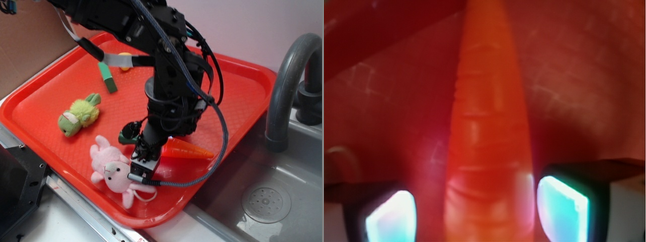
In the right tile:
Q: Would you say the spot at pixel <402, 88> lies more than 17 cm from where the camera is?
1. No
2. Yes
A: 1
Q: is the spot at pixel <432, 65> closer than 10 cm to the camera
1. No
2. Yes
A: 2
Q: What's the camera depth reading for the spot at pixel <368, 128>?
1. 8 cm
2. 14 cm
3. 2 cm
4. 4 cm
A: 1
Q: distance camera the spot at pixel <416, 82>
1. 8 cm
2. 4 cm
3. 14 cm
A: 1
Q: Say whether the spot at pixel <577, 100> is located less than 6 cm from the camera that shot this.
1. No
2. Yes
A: 1
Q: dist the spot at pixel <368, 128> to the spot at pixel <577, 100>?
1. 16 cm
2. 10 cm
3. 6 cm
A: 2
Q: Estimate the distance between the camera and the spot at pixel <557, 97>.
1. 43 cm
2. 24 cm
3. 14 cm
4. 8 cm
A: 4
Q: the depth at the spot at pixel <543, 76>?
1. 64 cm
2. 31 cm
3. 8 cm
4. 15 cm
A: 3
